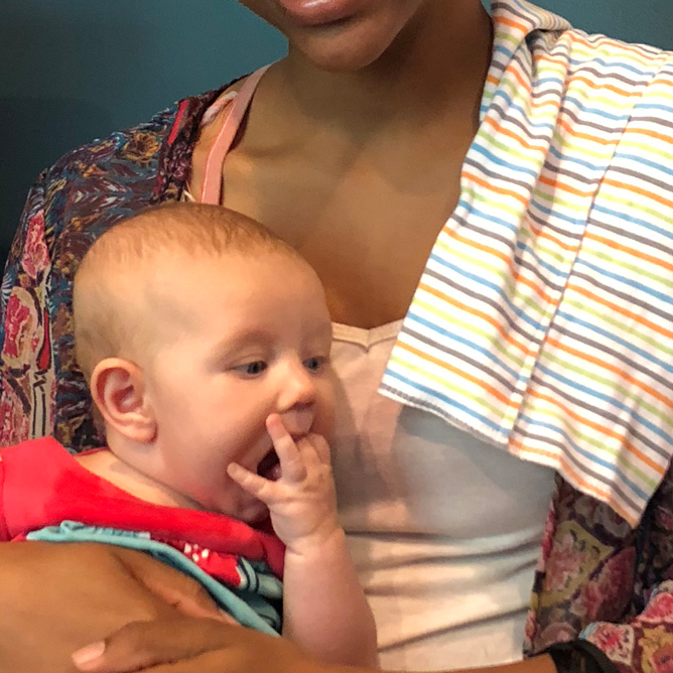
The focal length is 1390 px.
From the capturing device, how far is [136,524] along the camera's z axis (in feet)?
3.18

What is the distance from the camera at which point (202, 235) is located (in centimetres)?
98

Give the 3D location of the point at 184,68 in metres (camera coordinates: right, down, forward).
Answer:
(-0.19, -0.33, 1.72)

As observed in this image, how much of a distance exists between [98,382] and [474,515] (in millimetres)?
306

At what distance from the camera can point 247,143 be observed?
1.25 m

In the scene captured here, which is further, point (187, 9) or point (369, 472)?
point (187, 9)

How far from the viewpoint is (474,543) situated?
3.56 feet

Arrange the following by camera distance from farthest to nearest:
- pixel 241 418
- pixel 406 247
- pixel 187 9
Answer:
pixel 187 9 > pixel 406 247 > pixel 241 418

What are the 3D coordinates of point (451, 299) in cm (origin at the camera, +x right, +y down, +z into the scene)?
(8, -3, 101)

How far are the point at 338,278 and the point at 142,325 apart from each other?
0.22 meters

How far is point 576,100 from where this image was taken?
1095mm

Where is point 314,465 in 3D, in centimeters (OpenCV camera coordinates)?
(-1, 9, 95)

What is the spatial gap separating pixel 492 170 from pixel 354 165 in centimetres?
16

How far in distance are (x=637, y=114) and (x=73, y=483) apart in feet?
1.65

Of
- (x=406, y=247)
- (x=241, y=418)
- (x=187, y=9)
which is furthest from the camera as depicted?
(x=187, y=9)

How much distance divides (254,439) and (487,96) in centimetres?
35

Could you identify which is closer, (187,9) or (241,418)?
(241,418)

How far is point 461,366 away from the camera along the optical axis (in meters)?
1.00

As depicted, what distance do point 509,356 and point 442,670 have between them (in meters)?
0.23

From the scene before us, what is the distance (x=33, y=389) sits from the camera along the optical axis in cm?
122

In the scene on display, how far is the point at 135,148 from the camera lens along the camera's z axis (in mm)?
1259

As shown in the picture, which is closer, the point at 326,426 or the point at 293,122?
the point at 326,426

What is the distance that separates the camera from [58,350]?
121cm
